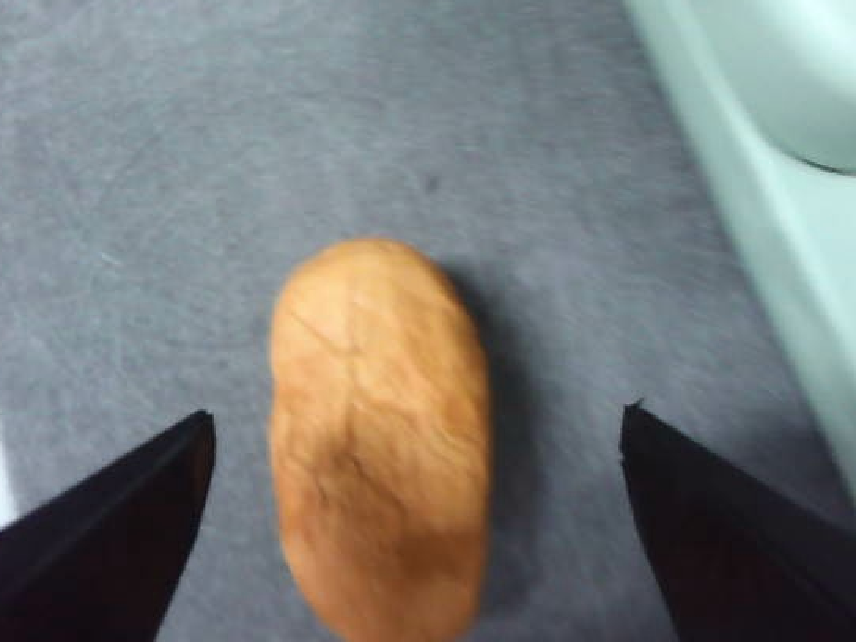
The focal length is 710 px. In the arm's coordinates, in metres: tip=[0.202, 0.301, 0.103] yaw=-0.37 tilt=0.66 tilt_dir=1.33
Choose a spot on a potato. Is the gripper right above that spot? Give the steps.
Potato: pixel (381, 444)
Spot straight below the gripper: (428, 436)
Gap right in the image ≈ -0.009 m
Gap up in the image ≈ -0.002 m
Image right, in the arm's axes = (cos(yaw), sin(yaw)) = (cos(-0.37), sin(-0.37)) = (0.932, -0.362)
Image up, in the arm's axes = (-sin(yaw), cos(yaw)) = (0.362, 0.932)
Move = gap right · image right + gap up · image up = -0.009 · (0.932, -0.362) + (-0.002) · (0.362, 0.932) = (-0.009, 0.001) m
Target = tip + move = (0.202, 0.301) + (-0.009, 0.001) = (0.193, 0.302) m
Length of the move = √((-0.009)² + 0.001²) = 0.009 m
Lined up (within 0.02 m)? 0.009 < 0.02, so yes
